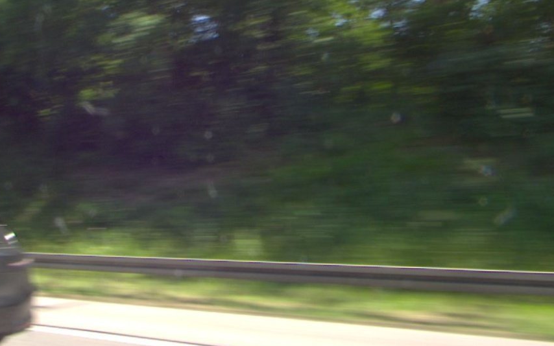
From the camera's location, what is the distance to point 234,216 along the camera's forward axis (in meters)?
16.4

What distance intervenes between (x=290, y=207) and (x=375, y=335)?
25.8ft

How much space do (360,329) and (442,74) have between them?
1097cm

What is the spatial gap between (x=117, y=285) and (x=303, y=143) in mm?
7357

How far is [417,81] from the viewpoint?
68.7 ft

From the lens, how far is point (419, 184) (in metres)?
15.7

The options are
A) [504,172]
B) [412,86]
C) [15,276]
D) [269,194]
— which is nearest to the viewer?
[15,276]

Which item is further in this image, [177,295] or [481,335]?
[177,295]

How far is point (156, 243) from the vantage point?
51.1ft

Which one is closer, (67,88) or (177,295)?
(177,295)

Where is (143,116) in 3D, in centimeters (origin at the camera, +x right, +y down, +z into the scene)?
(-441, -180, 2065)

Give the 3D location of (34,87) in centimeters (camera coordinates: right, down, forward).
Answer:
(-969, -338, 2454)

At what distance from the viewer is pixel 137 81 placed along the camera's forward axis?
22224 millimetres

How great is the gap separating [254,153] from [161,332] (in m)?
11.9

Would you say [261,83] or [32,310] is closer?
[32,310]

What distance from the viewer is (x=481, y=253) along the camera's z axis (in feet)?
41.3

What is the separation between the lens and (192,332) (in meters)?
8.40

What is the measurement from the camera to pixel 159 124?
1958 centimetres

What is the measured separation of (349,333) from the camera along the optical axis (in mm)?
8795

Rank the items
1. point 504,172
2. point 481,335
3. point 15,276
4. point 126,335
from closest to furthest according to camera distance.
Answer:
point 15,276, point 126,335, point 481,335, point 504,172

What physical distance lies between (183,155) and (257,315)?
10296 mm

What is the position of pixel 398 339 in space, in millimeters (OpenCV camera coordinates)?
(1505, 2033, 8396)

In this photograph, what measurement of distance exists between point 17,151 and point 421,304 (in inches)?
739
